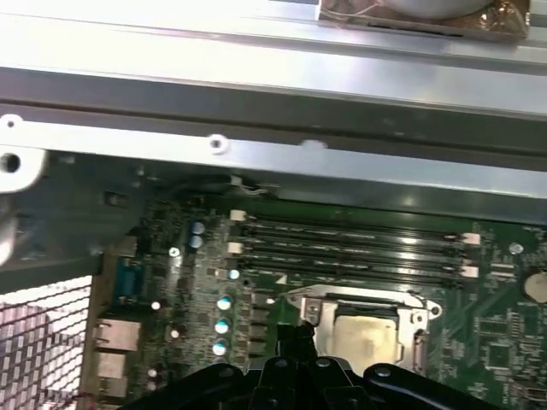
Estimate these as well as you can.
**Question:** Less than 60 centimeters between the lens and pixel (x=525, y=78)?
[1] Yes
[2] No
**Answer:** [1]

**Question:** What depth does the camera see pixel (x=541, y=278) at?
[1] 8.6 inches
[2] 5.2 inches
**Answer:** [1]

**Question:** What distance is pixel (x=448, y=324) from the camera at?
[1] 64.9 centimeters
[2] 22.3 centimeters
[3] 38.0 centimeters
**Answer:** [2]

